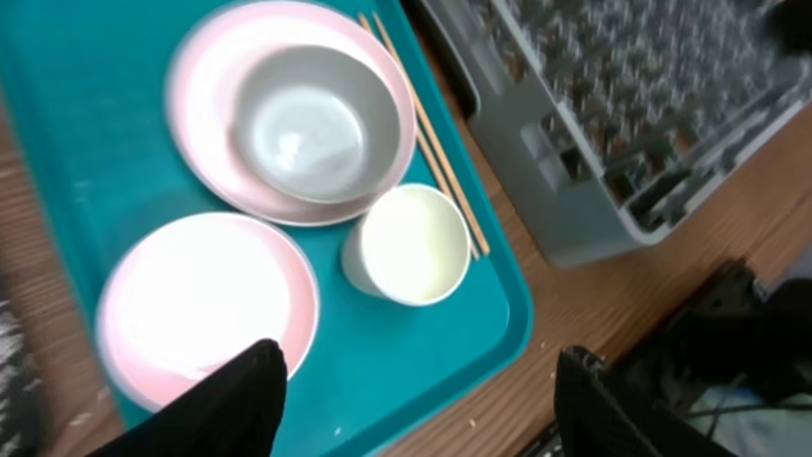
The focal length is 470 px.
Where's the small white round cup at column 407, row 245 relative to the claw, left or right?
left

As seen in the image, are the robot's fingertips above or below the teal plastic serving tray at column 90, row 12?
Below.

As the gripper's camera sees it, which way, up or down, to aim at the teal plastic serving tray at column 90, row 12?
up

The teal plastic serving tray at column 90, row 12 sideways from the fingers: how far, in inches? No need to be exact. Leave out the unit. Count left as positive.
+9

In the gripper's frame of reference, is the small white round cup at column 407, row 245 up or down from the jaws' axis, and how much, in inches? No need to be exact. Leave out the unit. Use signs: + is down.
+4

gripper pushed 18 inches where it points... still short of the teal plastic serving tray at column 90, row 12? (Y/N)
N.

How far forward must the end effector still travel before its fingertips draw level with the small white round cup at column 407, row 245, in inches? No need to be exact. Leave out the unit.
8

